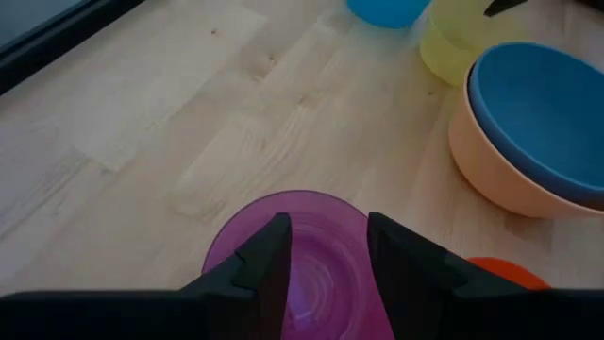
Which is the far one, the spot at pixel x=467, y=123 or the spot at pixel x=187, y=64?
The spot at pixel x=187, y=64 is the farther one.
Looking at this photo, is the spot at pixel x=432, y=225 farther from the camera than the purple bowl seen at x=311, y=275?
yes
Determine the distance from the spot at pixel x=432, y=225 to the purple bowl seen at x=311, y=275. Roughly is fine.
Looks like 5 inches.
Let me know the depth of the spot at pixel x=494, y=67. Roughly is fine.
Approximately 11 inches.
